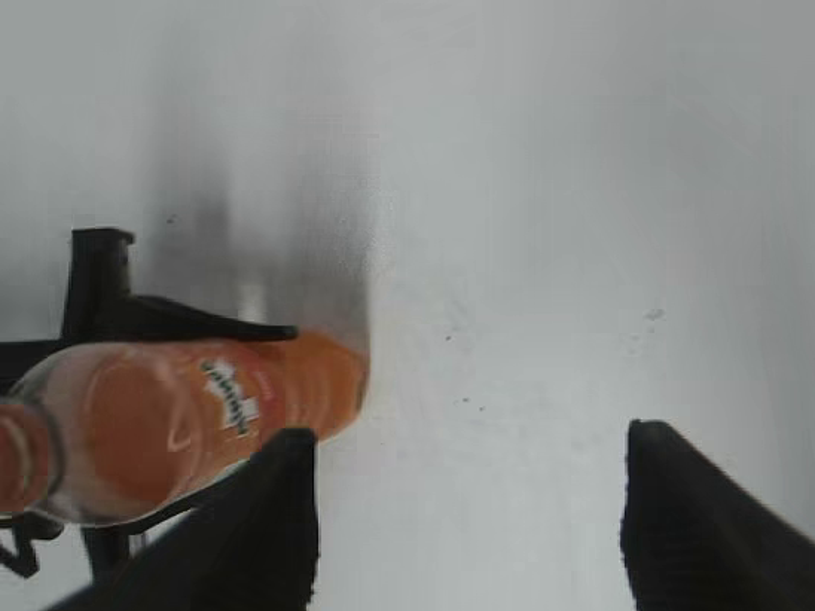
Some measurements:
approach-axis distance from the jaw tips to the bottle at (116, 430) (cm) ... 9
left or right from the jaws to the orange cap at (24, 431) ... left
TCP approach offset of the orange cap at (24, 431) (cm) ... 7
the bottle at (116, 430) offset left or right of the jaws (cm) ... left by 10
